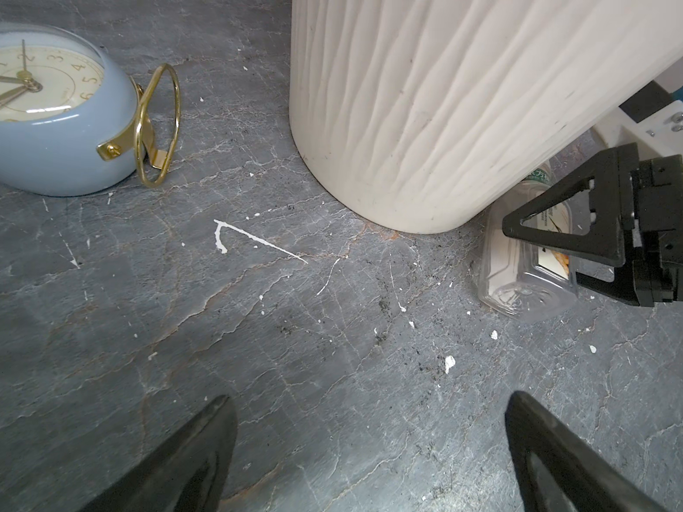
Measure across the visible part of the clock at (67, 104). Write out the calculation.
Real size ≈ 9.0 cm
Edge pixels: (67, 31), (67, 195)
Apparent size = 195 - 31 = 164 px
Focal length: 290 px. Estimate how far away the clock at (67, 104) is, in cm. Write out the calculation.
Depth = focal length × real size / apparent size = 290 × 9.0 / 164 = 15.9 cm
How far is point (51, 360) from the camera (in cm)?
14.8
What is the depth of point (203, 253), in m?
0.194
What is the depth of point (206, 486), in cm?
8.1
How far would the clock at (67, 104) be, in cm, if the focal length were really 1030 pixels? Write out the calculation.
Depth = focal length × real size / apparent size = 1030 × 9.0 / 164 = 56.5 cm
